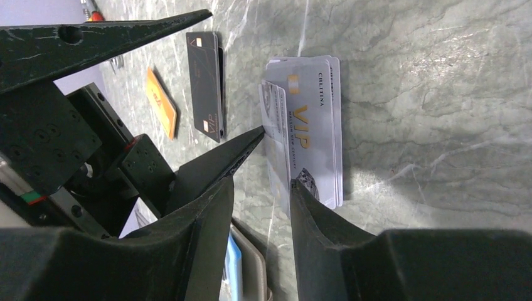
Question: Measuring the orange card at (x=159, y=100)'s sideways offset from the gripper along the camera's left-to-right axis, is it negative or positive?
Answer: negative

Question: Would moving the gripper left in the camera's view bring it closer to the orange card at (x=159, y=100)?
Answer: yes

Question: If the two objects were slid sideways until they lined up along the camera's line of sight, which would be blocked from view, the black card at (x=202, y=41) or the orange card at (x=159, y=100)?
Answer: the orange card

